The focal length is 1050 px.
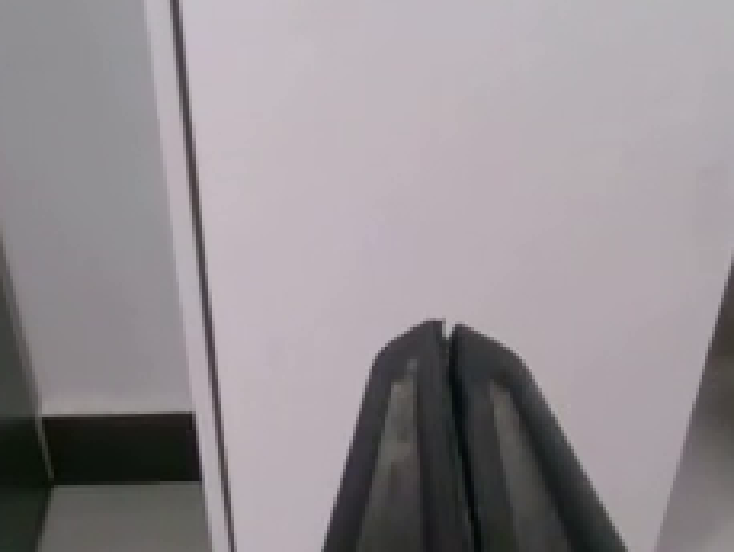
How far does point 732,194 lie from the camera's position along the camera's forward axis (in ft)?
1.32

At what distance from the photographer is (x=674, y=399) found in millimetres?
455

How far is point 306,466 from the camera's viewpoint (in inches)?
18.25

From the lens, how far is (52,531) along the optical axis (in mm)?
703

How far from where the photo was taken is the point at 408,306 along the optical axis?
1.379 feet

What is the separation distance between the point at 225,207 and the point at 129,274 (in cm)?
30.2

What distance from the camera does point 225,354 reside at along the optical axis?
42.8 cm

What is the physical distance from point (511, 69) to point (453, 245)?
7.1 centimetres

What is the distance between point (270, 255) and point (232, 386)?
0.07 m

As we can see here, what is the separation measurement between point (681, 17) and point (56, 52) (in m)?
0.37

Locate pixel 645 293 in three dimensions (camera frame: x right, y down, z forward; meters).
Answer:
(0.112, 0.008, 0.425)

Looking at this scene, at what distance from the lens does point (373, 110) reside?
37.6 cm

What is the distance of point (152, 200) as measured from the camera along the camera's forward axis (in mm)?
655

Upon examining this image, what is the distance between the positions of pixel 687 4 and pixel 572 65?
0.04 meters

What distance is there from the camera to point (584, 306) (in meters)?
0.43

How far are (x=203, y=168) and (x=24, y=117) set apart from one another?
27.7cm

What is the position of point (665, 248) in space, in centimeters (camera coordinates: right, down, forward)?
(11.7, -1.0, 41.4)

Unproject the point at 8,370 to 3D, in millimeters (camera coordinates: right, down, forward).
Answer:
(-229, 61, 664)
